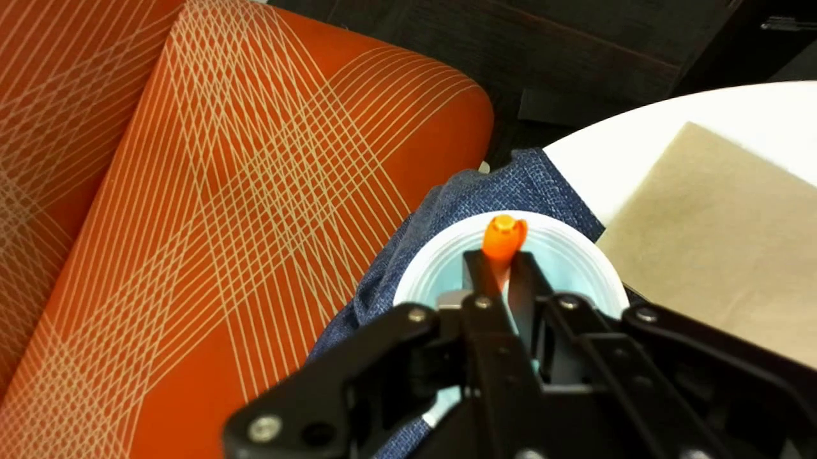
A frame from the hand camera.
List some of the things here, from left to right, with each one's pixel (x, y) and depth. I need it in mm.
orange patterned chair: [192, 191]; 657 mm
blue denim cloth: [530, 182]; 304 mm
white plastic bowl: [569, 261]; 189 mm
brown paper napkin: [717, 234]; 272 mm

